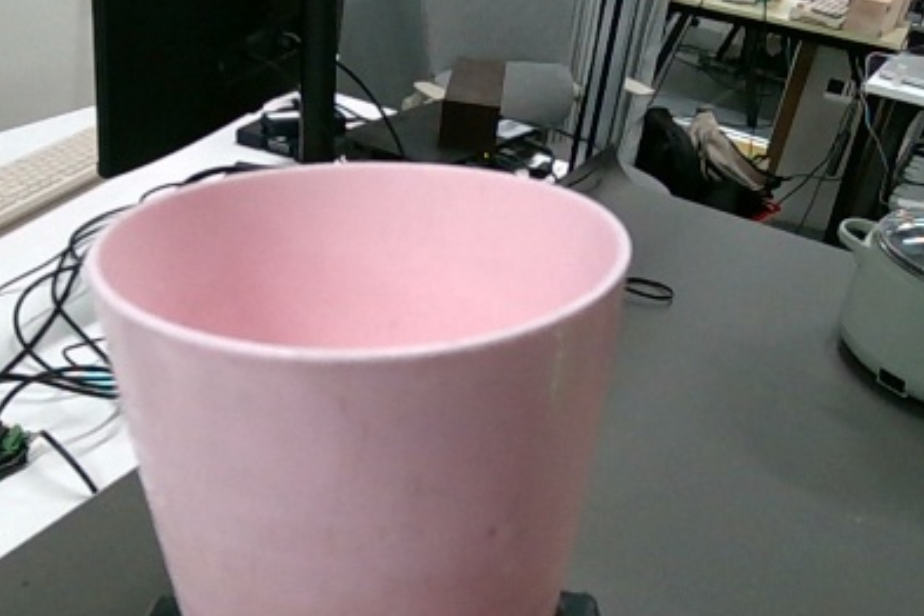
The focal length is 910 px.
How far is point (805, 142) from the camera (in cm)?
284.6
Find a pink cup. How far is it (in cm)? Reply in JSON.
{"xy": [337, 400], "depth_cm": 8.7}
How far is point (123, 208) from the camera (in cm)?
113.7
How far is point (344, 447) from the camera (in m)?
0.090
